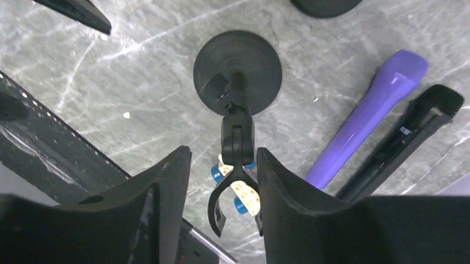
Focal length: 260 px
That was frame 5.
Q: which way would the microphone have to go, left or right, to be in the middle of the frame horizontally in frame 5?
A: left
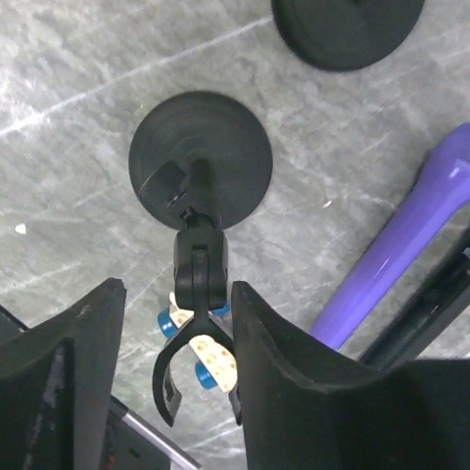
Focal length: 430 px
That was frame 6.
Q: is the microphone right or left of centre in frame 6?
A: right
